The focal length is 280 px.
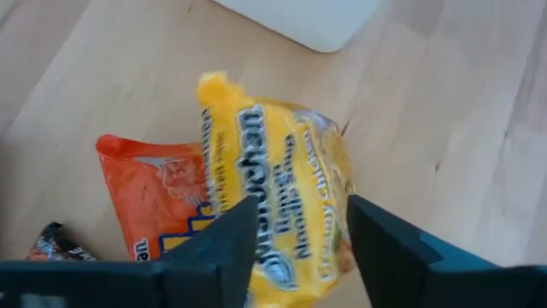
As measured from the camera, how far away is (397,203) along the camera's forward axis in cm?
23.7

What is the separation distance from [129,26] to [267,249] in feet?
0.705

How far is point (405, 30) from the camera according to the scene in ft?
0.862

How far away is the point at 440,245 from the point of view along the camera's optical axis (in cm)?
6.6

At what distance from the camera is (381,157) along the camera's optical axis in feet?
0.793

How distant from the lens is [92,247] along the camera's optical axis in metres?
0.199

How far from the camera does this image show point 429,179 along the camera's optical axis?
245mm

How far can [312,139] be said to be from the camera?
16.3cm

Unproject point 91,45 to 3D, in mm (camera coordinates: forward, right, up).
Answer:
(223, -150, 91)

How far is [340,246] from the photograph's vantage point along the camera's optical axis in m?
0.165

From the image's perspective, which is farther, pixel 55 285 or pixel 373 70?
pixel 373 70

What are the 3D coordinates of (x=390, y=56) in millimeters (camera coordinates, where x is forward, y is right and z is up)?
(257, 107, 93)

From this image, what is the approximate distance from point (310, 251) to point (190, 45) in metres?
0.192

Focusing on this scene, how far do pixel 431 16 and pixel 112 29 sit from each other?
292 millimetres

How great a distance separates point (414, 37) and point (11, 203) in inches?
14.19

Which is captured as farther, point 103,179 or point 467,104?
point 467,104

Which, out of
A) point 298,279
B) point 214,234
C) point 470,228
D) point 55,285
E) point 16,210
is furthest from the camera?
point 470,228
